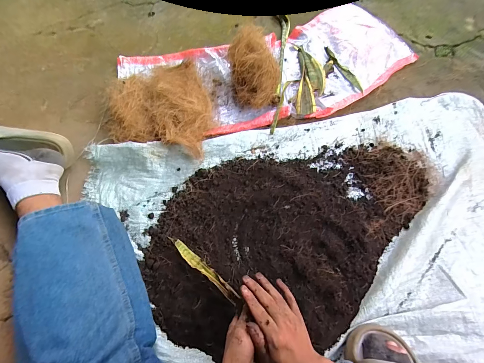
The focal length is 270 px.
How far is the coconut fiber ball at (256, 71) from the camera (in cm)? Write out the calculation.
Edge pixels: (247, 24), (262, 108)
Actual size ≈ 20.9 cm
Apparent size = sqrt((262 - 247)^2 + (108 - 24)^2) = 85 px
Depth = focal length * actual size / apparent size = 270 * 20.9 / 85 = 66.4 cm
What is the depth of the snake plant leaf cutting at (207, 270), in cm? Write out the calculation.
Edge pixels: (168, 237), (237, 299)
Actual size ≈ 15.4 cm
Apparent size = sqrt((237 - 168)^2 + (299 - 237)^2) = 93 px
Depth = focal length * actual size / apparent size = 270 * 15.4 / 93 = 44.7 cm
